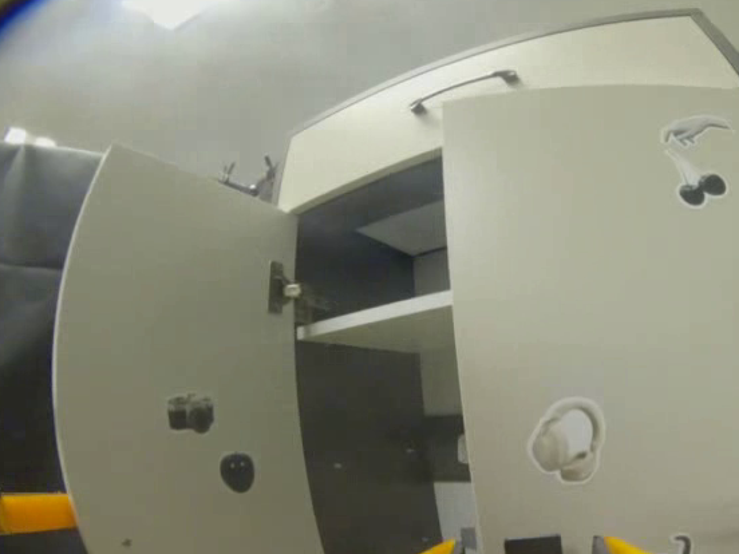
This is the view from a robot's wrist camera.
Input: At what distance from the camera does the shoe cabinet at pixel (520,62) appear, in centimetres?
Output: Estimated at 39.0 cm.
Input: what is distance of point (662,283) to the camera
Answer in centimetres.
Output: Around 21.8 cm.
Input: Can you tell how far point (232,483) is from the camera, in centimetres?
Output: Close to 35.0 cm.
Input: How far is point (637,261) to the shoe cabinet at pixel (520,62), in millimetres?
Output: Roughly 297 mm in a straight line.
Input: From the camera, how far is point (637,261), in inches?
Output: Point (637,261) sits about 9.0 in away.
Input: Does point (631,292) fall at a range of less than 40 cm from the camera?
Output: yes
